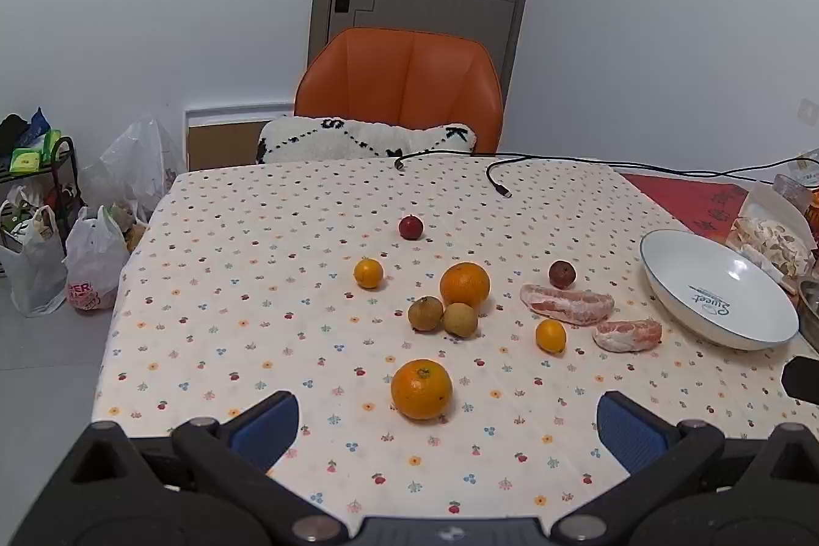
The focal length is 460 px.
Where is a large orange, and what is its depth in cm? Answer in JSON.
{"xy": [421, 388], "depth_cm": 27.2}
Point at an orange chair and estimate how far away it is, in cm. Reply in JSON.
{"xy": [400, 87], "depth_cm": 101.2}
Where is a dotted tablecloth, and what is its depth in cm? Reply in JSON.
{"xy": [241, 258], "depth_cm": 39.7}
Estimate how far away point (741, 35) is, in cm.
85.6
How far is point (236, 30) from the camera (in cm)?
136.3
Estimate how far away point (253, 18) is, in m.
1.361
